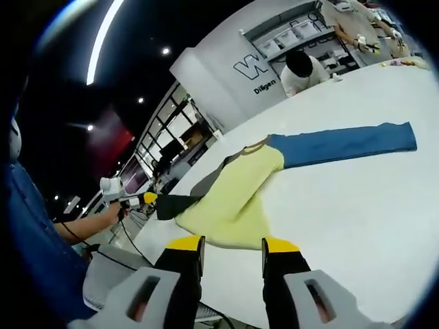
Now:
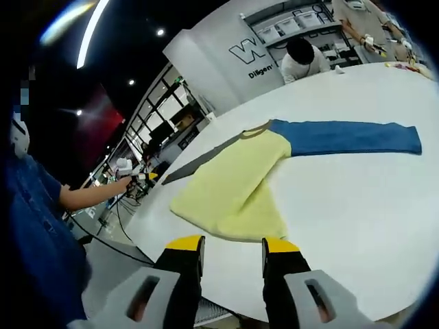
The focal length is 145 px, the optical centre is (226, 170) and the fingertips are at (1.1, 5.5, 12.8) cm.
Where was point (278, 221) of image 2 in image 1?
[267, 230]
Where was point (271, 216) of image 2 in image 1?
[261, 226]
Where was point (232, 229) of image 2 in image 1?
[226, 238]
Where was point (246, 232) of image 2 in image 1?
[239, 240]
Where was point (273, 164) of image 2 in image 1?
[266, 177]
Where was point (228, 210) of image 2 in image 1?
[223, 220]
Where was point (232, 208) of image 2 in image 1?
[227, 218]
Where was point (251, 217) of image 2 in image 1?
[244, 227]
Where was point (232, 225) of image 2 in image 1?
[226, 234]
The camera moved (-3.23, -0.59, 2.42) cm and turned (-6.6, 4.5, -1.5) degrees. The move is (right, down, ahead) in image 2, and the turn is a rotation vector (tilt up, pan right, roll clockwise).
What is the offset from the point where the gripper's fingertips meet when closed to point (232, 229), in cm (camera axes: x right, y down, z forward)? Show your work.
Match in image 1: (226, 238)
Lens distortion: small
Without the rotation = (226, 238) rotated by (6.6, -4.5, 1.5) degrees = (213, 219)
Parallax in x = 213 − 232 = -19 px
Pixels from centre = 213 − 226 = -13 px
Depth = (focal length × move right − pixels from centre × move ahead) / parallax = (145 × (-3.23) − (-13) × 2.42) / (-19) = (-468.35 − (-31.46)) / (-19) = -436.89 / (-19) = 23.0 cm
Right of the camera ≈ 1.0 cm
Down from the camera ≈ 10.0 cm
Offset = (right, down, depth) − fingertips = (1.0, 10.0, 23.0) − (1.1, 5.5, 12.8) = (-0.1, 4.5, 10.2) cm
Between the fingers? no
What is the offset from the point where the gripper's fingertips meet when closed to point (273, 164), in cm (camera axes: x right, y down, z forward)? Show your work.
Match in image 1: (266, 177)
Lens distortion: small
Without the rotation = (266, 177) rotated by (6.6, -4.5, 1.5) degrees = (254, 161)
Parallax in x = 254 − 273 = -19 px
Pixels from centre = 254 − 226 = 28 px
Depth = (focal length × move right − pixels from centre × move ahead) / parallax = (145 × (-3.23) − 28 × 2.42) / (-19) = (-468.35 − 67.76) / (-19) = -536.11 / (-19) = 28.2 cm
Right of the camera ≈ 9.5 cm
Down from the camera ≈ -1.2 cm
Offset = (right, down, depth) − fingertips = (9.5, -1.2, 28.2) − (1.1, 5.5, 12.8) = (8.4, -6.7, 15.4) cm
Between the fingers? no
